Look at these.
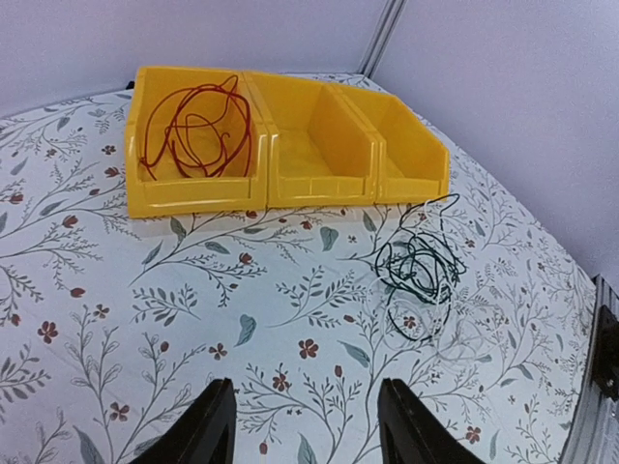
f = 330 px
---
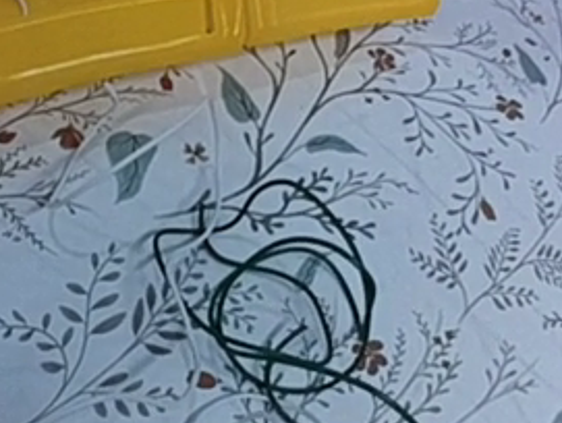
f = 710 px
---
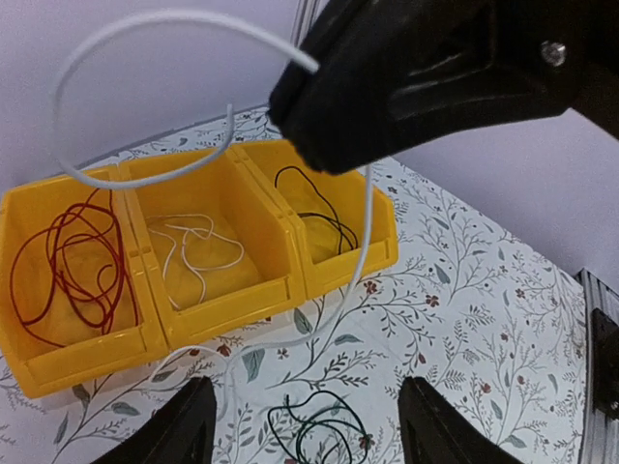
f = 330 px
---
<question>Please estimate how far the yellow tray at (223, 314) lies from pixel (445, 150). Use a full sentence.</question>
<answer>Between the yellow tray at (223, 314) and pixel (445, 150), the distance is 20.0 inches.</answer>
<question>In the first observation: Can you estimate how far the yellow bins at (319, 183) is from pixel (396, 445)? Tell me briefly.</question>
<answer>Straight-line distance, pixel (396, 445) to the yellow bins at (319, 183): 10.1 inches.</answer>
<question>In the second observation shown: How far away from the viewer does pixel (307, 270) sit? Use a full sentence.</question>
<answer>The camera sees pixel (307, 270) at a depth of 10.3 inches.</answer>
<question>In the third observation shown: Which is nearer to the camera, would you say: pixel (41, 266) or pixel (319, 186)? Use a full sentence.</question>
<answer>Of the two, pixel (41, 266) and pixel (319, 186), the one nearest the camera is pixel (41, 266).</answer>
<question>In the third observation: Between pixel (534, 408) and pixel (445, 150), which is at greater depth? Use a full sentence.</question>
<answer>Of pixel (534, 408) and pixel (445, 150), the more distant from the viewpoint is pixel (445, 150).</answer>
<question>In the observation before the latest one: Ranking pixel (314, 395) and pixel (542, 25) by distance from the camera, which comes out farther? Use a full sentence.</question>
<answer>From the camera's viewpoint, the farther of pixel (314, 395) and pixel (542, 25) is pixel (542, 25).</answer>
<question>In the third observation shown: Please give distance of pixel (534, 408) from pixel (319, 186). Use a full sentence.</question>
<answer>The Euclidean distance from pixel (534, 408) to pixel (319, 186) measures 14.2 inches.</answer>
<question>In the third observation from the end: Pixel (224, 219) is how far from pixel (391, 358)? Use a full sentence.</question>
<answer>Taking depth into account, pixel (391, 358) and pixel (224, 219) are 7.6 inches apart.</answer>
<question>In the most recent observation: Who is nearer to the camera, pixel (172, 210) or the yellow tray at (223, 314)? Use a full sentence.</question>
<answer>When pixel (172, 210) and the yellow tray at (223, 314) are compared by distance to the camera, the closer is the yellow tray at (223, 314).</answer>
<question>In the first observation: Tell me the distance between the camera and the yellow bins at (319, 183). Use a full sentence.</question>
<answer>The yellow bins at (319, 183) appear at a camera distance of 12.3 inches.</answer>
